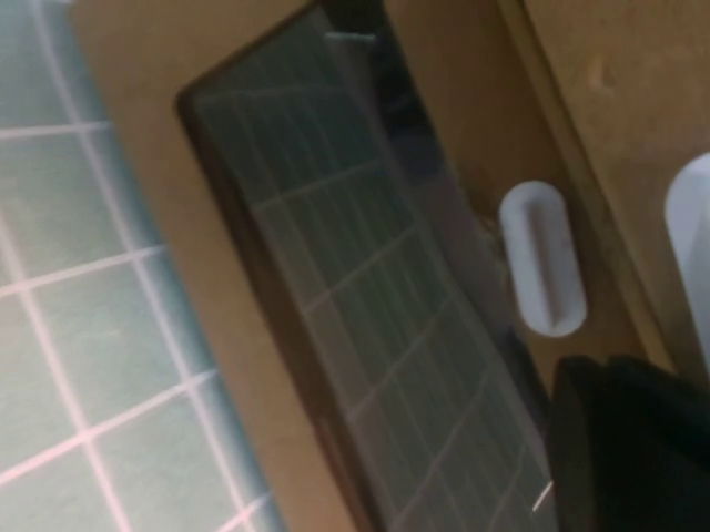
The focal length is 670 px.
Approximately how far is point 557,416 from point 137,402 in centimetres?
15.7

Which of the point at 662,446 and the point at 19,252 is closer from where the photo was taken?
the point at 662,446

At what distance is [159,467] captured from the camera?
22.3cm

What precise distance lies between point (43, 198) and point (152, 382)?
0.073 m

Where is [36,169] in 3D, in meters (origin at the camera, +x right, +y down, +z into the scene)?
(-0.106, -0.036, 0.231)

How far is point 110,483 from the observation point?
210 mm

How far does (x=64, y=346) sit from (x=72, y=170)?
6.6 centimetres

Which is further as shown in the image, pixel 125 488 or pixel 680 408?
pixel 125 488

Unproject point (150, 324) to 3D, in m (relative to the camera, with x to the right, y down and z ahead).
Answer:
(-0.070, 0.018, 0.240)

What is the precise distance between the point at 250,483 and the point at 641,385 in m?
0.174

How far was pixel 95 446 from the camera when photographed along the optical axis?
212 mm

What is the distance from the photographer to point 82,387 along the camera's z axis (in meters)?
0.215

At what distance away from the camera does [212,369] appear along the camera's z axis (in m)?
0.251

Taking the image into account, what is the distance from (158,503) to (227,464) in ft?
0.099

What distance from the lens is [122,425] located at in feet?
0.724

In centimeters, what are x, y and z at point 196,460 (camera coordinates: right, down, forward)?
(-5.2, 6.5, 23.3)

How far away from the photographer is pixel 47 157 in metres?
0.236

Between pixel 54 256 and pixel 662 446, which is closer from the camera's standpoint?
pixel 662 446

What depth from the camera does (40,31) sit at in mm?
251

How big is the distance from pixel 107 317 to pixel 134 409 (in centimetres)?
3.3

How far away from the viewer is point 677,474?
0.080m
